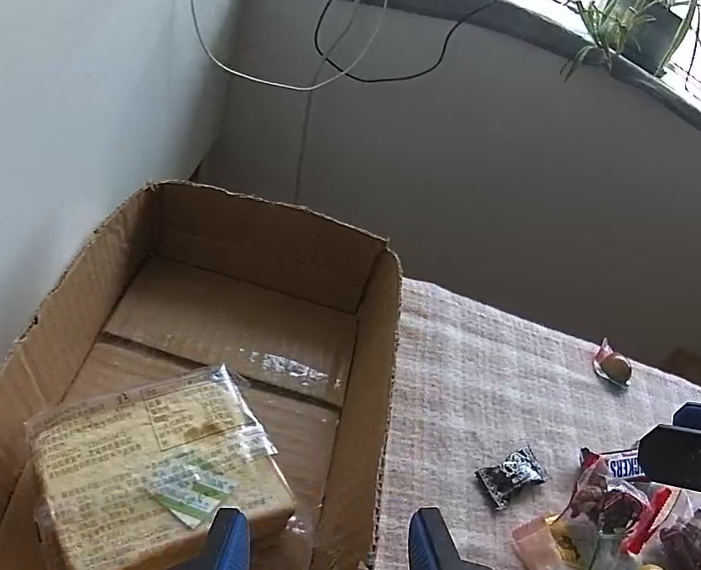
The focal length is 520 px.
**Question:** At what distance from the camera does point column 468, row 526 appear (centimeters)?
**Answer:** About 26.6 cm from the camera.

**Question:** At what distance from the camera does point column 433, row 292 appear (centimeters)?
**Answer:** About 40.0 cm from the camera.

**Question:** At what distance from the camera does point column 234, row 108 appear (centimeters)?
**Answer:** About 71.6 cm from the camera.

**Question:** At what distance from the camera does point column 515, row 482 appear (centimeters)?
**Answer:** About 28.7 cm from the camera.

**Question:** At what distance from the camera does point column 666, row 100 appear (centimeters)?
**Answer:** About 62.1 cm from the camera.

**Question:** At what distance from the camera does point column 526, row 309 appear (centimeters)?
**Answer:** About 89.3 cm from the camera.

